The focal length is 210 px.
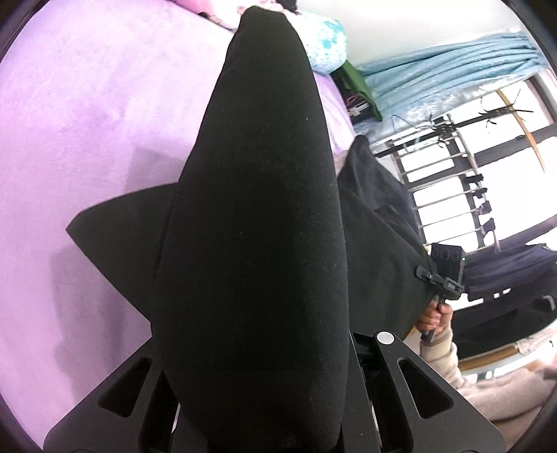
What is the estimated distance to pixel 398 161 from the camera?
1.227 m

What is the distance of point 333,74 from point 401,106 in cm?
47.2

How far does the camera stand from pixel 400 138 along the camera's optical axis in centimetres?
106.7

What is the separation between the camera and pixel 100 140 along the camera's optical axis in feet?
0.587

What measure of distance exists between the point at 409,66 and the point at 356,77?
1.514ft

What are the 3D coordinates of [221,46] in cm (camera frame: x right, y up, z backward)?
(-14.9, 50.0, -42.8)

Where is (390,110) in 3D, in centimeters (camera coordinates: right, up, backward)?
(72.7, 73.5, -107.5)

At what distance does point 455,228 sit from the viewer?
1.050 m

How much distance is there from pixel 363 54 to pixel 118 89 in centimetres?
153.6

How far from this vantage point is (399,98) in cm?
102.4

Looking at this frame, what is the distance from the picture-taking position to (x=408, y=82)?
972 millimetres

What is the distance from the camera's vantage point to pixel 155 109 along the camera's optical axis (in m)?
0.243

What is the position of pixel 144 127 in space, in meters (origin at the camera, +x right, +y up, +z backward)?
(-0.175, 0.133, -0.226)

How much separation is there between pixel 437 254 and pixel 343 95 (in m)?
0.989

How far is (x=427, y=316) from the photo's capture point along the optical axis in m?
0.305

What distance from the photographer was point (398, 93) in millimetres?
1021

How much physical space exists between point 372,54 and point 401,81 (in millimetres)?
283
